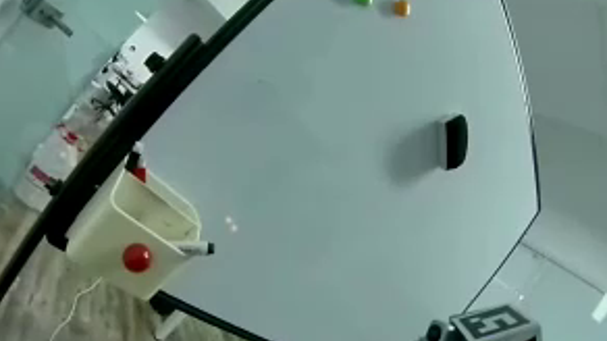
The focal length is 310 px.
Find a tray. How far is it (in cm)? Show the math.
Position in the image: (146, 233)
Endpoints: (92, 201), (177, 268)
Span in pixels = √((177 - 92)² + (268 - 201)²) = 108 px
Physical span ≈ 11.6 cm
Distance = focal length · physical span / span in pixels = 310 · 11.6 / 108 = 33.3 cm
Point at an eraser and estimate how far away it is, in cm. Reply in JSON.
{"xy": [454, 142], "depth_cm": 55.4}
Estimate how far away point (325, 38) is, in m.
0.409
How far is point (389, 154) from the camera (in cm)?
54.0
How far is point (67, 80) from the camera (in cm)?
119.9
